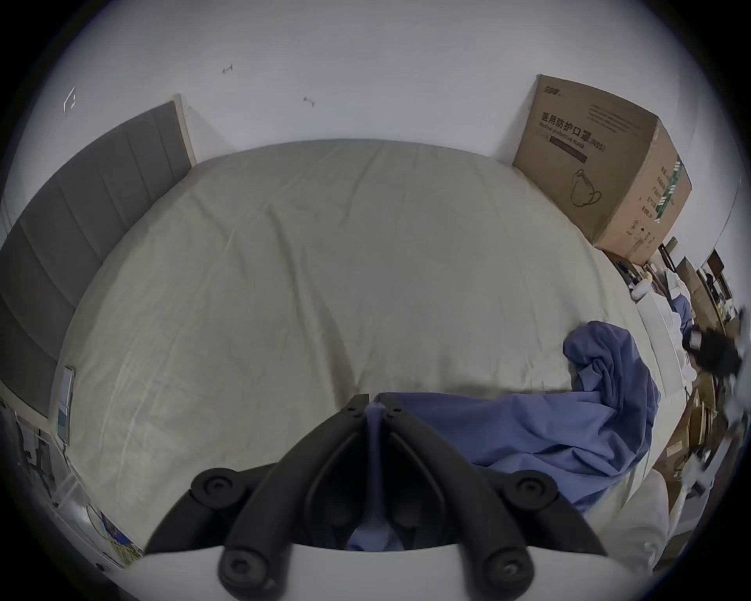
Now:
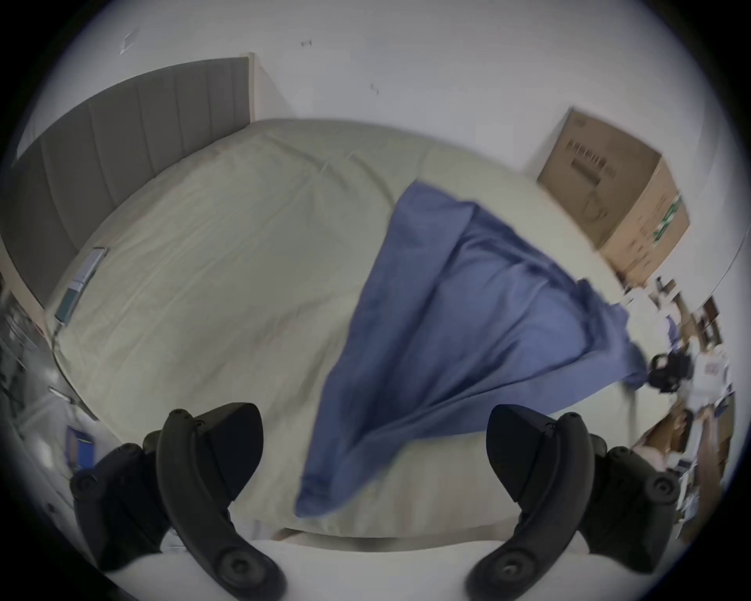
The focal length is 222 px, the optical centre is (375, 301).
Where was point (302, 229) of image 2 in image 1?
[196, 360]
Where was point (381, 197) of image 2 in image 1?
[284, 278]
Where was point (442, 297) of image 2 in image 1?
hidden
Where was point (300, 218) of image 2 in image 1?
[194, 342]
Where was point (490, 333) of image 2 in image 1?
hidden
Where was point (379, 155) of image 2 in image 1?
[303, 194]
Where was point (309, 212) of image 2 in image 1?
[202, 330]
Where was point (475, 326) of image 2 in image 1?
hidden
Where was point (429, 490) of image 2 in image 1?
out of view
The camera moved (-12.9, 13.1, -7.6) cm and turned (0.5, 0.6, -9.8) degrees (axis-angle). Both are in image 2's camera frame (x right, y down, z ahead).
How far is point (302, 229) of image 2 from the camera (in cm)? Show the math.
Same point in image 1: (196, 360)
Lens distortion: too large to triangulate
Estimated depth ≈ 27.7 cm
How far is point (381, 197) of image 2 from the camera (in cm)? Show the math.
Same point in image 1: (284, 278)
Lens distortion: too large to triangulate
Estimated depth ≈ 35.9 cm
